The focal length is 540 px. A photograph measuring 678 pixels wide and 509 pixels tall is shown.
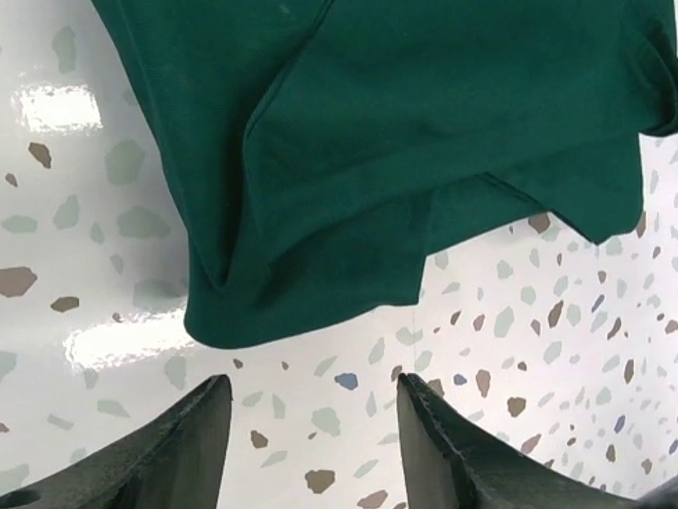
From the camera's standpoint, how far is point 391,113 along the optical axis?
0.206 metres

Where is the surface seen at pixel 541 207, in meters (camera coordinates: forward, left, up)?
(0.274, -0.103, 0.024)

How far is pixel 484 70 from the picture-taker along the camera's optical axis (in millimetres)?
221

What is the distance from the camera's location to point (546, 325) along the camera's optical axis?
0.369 metres

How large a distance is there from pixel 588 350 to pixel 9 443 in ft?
1.212

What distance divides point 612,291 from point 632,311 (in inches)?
1.38

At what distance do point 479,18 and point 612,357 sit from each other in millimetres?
303

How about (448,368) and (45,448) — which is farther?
(448,368)

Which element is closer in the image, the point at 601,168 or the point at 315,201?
the point at 315,201

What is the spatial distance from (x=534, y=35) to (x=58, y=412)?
0.831 feet

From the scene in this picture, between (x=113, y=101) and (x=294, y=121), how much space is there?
0.081 metres

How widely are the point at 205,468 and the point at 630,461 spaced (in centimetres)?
46.0

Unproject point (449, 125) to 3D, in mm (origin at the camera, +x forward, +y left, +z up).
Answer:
(222, -45, 52)

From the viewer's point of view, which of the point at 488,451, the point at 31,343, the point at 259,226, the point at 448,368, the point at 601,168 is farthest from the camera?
the point at 448,368

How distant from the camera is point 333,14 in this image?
0.201m

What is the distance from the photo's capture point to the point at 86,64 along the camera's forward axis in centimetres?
21.2

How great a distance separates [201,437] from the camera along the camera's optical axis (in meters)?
0.109

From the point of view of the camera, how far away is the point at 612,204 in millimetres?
286

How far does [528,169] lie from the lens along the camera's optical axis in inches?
10.28

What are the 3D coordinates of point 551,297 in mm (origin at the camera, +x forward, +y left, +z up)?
(366, -145, -30)

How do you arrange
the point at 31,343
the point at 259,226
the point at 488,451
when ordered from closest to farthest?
the point at 488,451 → the point at 259,226 → the point at 31,343

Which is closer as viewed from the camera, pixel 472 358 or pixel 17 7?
pixel 17 7

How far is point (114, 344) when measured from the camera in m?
0.231
